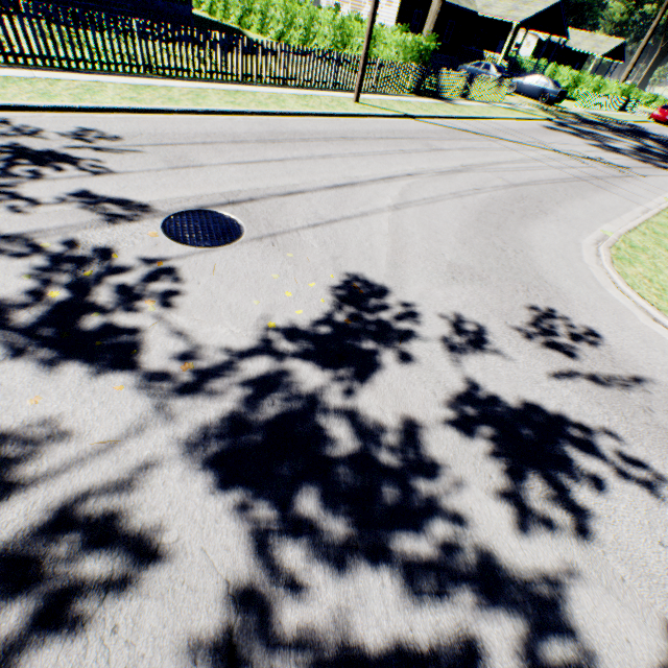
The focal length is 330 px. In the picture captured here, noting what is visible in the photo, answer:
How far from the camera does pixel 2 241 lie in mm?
3918

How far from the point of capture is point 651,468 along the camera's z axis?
3371 millimetres

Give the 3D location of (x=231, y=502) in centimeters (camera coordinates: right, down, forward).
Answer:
(-75, 122, 242)

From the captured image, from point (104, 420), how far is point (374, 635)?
2.46 metres

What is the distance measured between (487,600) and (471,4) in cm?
4520

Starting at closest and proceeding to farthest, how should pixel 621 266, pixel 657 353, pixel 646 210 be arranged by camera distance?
pixel 657 353 → pixel 621 266 → pixel 646 210

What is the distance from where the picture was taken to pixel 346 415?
10.2 ft

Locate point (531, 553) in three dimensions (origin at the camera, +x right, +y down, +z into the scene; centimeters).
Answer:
(152, 169, 257)

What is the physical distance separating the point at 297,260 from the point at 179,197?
240 centimetres

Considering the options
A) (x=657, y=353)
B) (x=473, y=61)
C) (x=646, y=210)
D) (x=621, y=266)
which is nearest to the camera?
(x=657, y=353)

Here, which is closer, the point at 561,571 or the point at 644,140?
the point at 561,571

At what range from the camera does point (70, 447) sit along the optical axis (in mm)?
2482

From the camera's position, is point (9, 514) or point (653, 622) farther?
point (653, 622)

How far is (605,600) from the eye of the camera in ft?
7.99

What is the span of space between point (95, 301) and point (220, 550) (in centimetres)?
284

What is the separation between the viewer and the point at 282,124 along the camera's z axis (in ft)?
31.2

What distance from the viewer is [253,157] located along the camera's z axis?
24.0ft

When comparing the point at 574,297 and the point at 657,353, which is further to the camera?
the point at 574,297

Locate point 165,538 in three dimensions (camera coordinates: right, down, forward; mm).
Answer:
(-1111, 1345, 2201)

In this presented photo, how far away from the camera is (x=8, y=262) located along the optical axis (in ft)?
12.1

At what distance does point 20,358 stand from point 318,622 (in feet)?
10.4

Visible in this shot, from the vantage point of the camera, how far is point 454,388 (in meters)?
3.61

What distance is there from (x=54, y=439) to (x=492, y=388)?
4037mm
